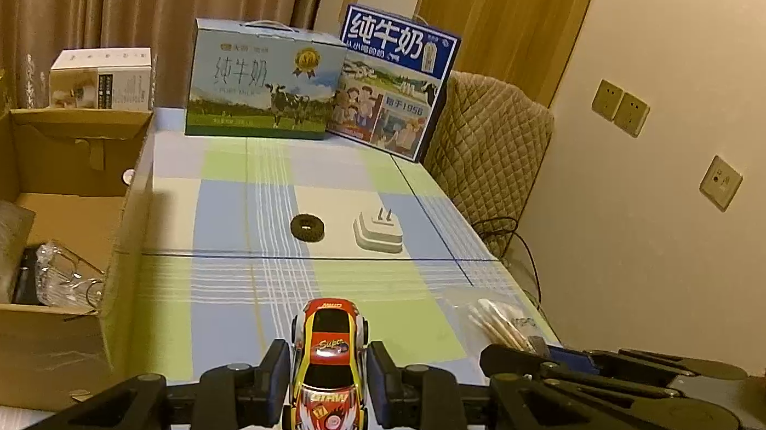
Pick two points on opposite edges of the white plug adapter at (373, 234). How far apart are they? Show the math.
Real size ≈ 6.7 cm
Edges: (355, 240), (400, 226)
Size in pixels = √((400 − 355)² + (240 − 226)²) = 47 px
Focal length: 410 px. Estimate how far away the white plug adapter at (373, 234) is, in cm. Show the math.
Depth = focal length × real size ÷ size in pixels = 410 × 6.7 ÷ 47 = 58.4 cm
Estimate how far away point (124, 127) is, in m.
0.451
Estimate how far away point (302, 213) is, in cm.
59.4
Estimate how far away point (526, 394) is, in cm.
8.4
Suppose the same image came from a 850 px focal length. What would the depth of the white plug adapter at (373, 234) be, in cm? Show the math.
Depth = focal length × real size ÷ size in pixels = 850 × 6.7 ÷ 47 = 121.2 cm
